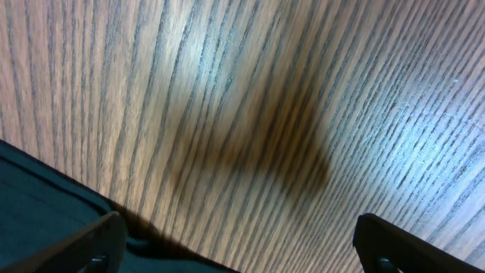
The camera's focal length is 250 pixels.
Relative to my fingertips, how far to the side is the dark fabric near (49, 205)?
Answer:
116mm left
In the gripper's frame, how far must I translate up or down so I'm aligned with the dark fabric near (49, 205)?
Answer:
29mm down
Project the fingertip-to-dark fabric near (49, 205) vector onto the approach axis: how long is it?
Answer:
44mm
